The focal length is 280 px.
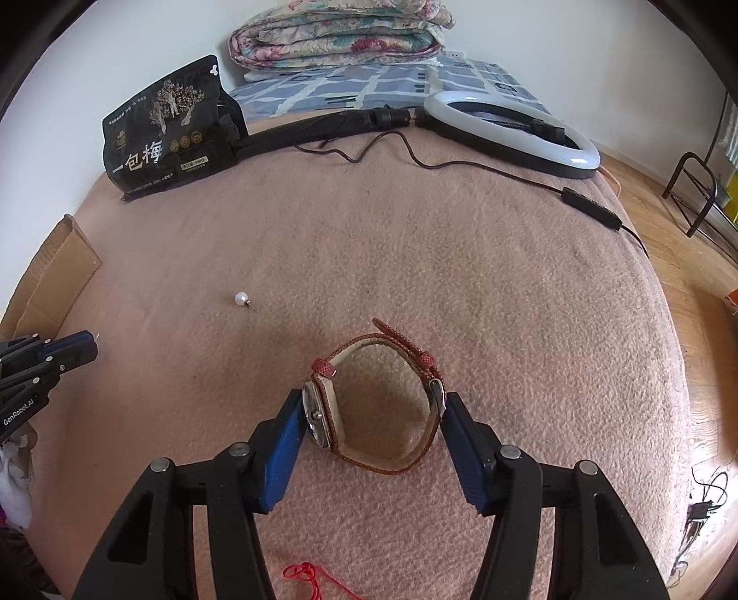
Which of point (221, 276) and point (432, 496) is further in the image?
point (221, 276)

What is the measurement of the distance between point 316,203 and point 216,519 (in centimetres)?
22.1

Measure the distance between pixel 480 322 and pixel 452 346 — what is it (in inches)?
0.90

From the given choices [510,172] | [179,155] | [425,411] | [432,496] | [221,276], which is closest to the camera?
[432,496]

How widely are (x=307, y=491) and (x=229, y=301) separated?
127mm

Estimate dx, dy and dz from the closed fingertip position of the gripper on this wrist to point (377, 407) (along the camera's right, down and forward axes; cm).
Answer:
(0.2, 0.5, 0.3)

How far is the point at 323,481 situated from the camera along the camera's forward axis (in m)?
0.116

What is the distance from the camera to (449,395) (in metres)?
0.110

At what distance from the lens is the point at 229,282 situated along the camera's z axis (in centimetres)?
18.0

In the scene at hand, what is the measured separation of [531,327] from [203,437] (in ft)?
0.644

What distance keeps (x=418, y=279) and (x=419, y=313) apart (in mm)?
24

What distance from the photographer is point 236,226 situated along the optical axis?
21.2cm

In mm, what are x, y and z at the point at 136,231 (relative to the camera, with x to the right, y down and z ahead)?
(-280, -107, 240)

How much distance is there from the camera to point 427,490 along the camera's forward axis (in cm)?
11.1

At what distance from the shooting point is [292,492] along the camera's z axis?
113 millimetres

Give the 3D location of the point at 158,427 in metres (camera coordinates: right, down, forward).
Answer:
(-0.131, 0.065, 0.129)

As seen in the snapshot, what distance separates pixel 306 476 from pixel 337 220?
170 mm

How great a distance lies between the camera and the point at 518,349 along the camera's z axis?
0.463 feet

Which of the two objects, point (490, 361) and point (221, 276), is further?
point (221, 276)

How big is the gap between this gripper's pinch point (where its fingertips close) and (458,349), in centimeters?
5.2

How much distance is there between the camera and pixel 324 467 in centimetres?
11.9

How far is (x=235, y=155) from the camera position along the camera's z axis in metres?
0.273

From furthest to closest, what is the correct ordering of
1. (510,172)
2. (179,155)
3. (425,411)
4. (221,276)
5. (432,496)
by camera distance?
(179,155), (510,172), (221,276), (425,411), (432,496)

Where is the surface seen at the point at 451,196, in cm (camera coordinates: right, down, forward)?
(6.6, -10.1, 21.0)

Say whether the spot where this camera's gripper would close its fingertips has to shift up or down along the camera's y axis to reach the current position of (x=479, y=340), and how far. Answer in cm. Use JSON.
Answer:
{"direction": "up", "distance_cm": 2.6}

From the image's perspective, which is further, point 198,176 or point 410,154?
point 198,176

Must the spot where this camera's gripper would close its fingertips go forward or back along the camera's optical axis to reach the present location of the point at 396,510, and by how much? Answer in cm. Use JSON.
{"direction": "back", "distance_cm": 2.2}
